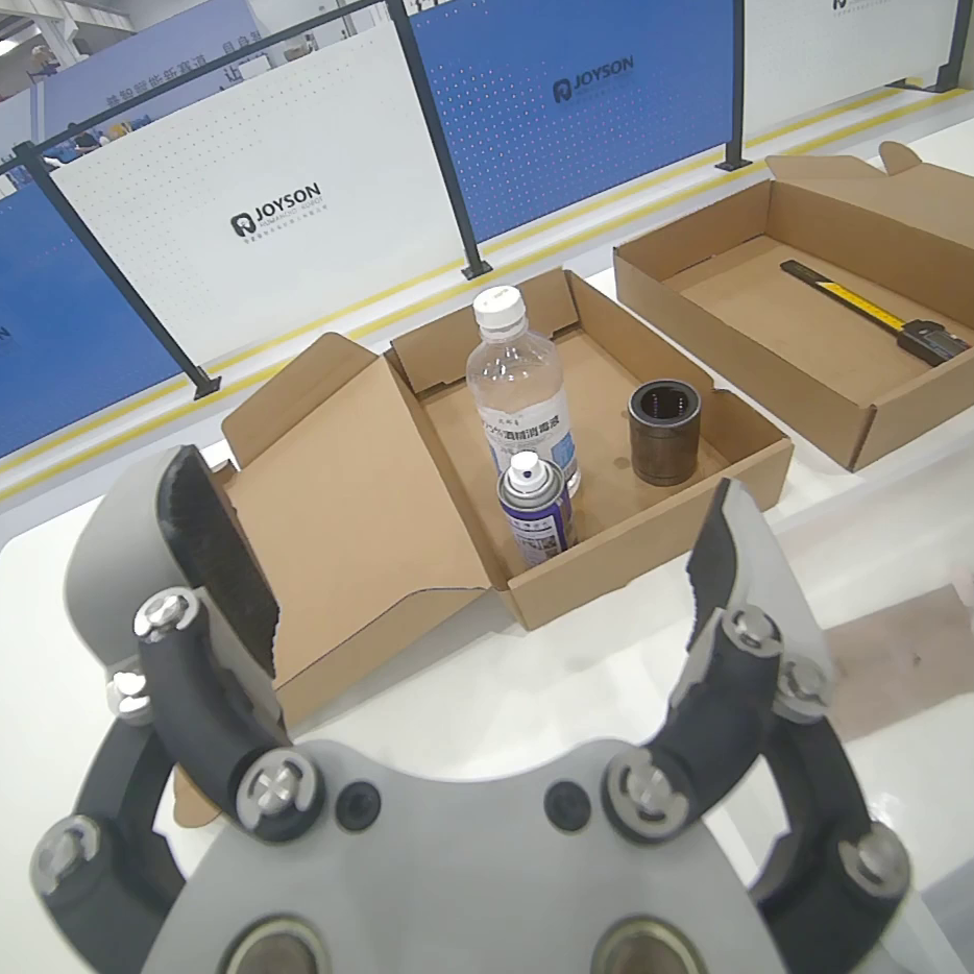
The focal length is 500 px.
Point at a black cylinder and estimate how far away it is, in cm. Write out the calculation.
Pixel: (665, 433)
Endpoints: (664, 380), (664, 486)
Span in the image = 486 − 380 = 106 px
Physical span ≈ 8.2 cm
Depth = focal length × physical span / span in the image = 500 × 8.2 / 106 = 38.7 cm
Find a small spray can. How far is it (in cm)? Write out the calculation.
Pixel: (535, 512)
Endpoints: (507, 517), (570, 491)
Span in the image = √((570 − 507)² + (517 − 491)²) = 68 px
Physical span ≈ 4.3 cm
Depth = focal length × physical span / span in the image = 500 × 4.3 / 68 = 31.6 cm
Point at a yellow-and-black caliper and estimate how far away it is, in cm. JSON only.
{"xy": [869, 312], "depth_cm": 45.0}
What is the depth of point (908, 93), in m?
2.424
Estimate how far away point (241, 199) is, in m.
2.067
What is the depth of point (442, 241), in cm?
240.1
